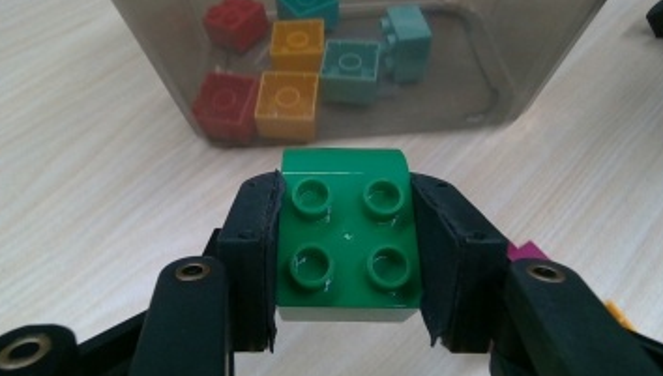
> Is the camera more than 28 cm away from point (180,223)? (Y/N)
N
> Point (111,227) is how far from the camera, in cm? Leave out the unit.
20.9
> Let me know whether point (30,217) is farther from the camera than 9 cm. (Y/N)
Y
